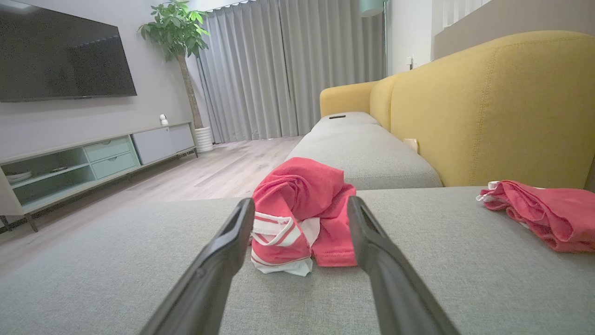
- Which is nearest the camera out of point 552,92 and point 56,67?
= point 552,92
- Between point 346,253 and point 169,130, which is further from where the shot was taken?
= point 169,130
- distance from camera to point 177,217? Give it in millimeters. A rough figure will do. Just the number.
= 485
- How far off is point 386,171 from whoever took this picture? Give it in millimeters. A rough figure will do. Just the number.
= 697
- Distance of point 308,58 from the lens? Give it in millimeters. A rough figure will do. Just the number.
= 3546
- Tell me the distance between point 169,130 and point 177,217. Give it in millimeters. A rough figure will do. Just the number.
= 2640
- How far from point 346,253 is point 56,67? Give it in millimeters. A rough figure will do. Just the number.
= 2809
